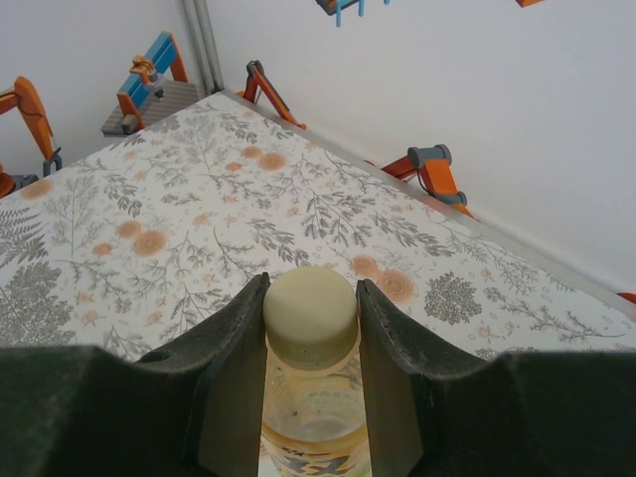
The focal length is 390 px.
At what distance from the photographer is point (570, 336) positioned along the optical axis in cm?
37.5

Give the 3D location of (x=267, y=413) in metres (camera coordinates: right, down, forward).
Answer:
(-0.020, 0.069, 0.152)

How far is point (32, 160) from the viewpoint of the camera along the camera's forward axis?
1.973ft

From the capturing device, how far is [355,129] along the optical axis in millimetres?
573

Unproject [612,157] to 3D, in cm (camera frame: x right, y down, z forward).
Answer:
(26.9, -7.3, 35.6)

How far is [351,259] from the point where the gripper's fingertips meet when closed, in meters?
0.298

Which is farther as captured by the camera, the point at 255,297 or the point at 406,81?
the point at 406,81

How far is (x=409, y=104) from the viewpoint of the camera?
480 millimetres

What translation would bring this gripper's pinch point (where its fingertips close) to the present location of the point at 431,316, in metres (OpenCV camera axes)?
(0.114, 0.061, 0.244)

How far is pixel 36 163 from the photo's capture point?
0.608 meters

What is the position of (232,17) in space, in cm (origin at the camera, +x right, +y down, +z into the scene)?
(-14.1, -35.2, 62.2)

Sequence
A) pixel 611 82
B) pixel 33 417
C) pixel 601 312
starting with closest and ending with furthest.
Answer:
1. pixel 33 417
2. pixel 611 82
3. pixel 601 312

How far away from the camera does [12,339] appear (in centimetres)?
39.2

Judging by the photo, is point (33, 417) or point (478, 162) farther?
point (478, 162)

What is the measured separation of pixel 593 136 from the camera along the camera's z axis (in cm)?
35.7

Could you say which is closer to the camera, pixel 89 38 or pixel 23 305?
pixel 23 305

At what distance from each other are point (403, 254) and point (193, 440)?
403mm

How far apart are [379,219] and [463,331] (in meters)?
0.169

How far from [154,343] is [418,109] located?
1.299 feet

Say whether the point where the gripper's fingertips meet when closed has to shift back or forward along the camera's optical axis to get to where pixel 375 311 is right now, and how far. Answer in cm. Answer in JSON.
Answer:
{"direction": "back", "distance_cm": 4.1}

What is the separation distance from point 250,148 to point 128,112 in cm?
25.8

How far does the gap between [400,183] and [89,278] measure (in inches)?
16.01

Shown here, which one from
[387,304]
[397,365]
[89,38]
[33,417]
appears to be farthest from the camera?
[89,38]

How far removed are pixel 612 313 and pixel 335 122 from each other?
0.422 metres

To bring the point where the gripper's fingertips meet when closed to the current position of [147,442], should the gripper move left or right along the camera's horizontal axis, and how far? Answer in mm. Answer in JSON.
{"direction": "left", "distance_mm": 20}

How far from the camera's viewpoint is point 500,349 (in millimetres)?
369

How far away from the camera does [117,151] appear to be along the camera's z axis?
59.7cm
